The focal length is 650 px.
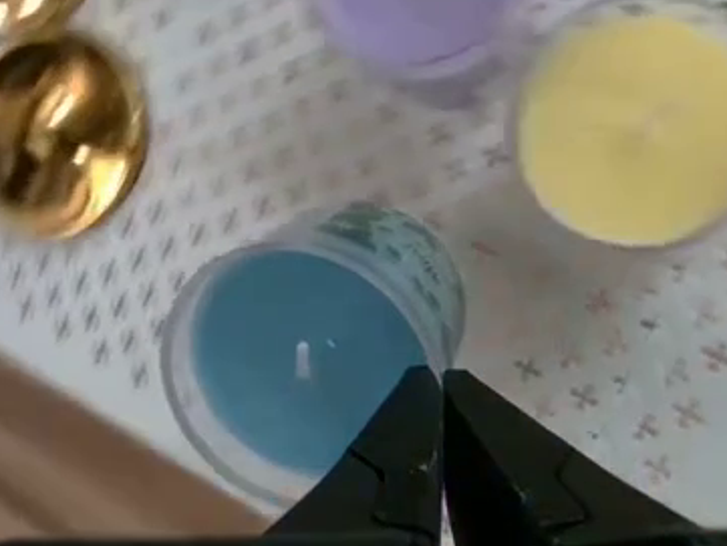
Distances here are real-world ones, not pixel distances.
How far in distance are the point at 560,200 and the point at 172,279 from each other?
4.76 inches

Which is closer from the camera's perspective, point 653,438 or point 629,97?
point 629,97

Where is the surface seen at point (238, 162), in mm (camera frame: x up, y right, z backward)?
(33, -37, -195)

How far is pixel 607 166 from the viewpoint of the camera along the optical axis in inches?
5.11

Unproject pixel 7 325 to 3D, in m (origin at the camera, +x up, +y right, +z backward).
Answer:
(-0.017, -0.118, -0.218)

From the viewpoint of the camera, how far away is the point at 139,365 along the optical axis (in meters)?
0.204

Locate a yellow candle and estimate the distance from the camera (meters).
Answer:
(641,119), 0.129 meters

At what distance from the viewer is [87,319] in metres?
0.208

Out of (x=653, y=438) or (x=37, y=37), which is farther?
(x=37, y=37)

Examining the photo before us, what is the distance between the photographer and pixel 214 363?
0.111m

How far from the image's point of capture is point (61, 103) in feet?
0.641

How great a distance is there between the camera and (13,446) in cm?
41.1

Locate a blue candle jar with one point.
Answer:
[305, 353]

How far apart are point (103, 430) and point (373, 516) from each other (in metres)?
0.373

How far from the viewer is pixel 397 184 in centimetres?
18.1

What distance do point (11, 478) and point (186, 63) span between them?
1.088 feet

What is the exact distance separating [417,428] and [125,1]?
183 mm

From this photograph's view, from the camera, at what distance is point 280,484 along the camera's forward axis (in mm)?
110

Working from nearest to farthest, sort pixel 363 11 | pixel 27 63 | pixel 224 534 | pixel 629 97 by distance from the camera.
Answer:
pixel 629 97, pixel 363 11, pixel 27 63, pixel 224 534
